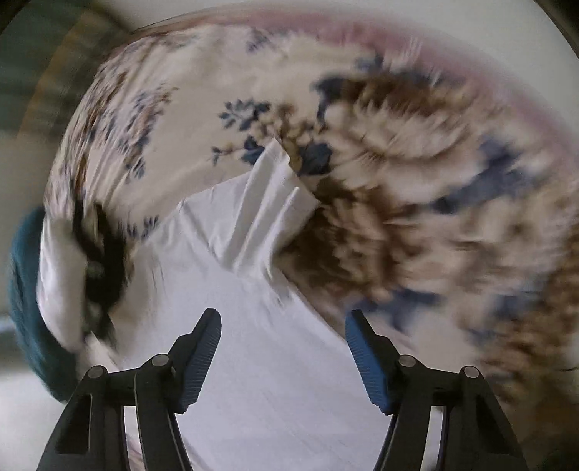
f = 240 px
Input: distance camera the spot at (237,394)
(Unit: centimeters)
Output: 27.0
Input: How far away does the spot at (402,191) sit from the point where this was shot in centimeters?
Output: 21.8
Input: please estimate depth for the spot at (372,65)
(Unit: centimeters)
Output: 23.1
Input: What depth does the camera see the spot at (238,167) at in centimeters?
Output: 28.6
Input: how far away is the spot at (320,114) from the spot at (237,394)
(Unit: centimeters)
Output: 38.2
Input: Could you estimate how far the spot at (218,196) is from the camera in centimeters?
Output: 29.4
